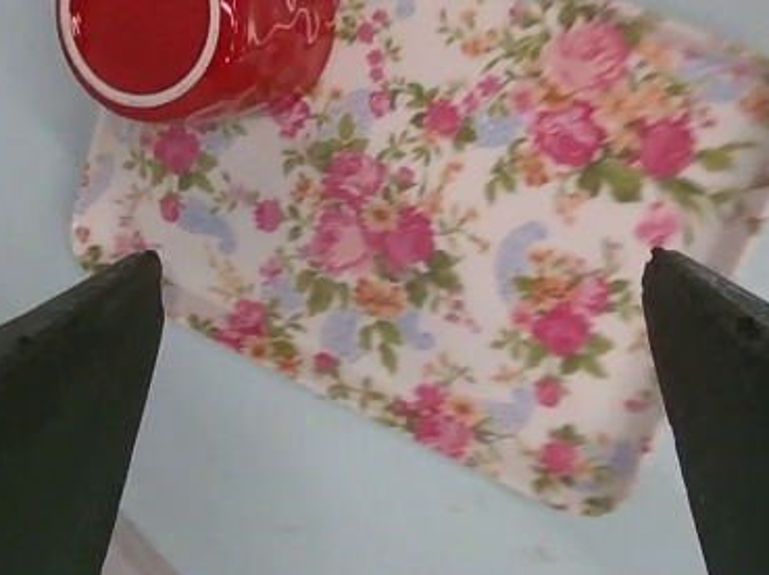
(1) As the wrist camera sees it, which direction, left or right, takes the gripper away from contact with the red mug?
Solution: Right
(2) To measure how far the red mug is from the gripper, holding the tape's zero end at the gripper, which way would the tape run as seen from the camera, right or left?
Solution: Left
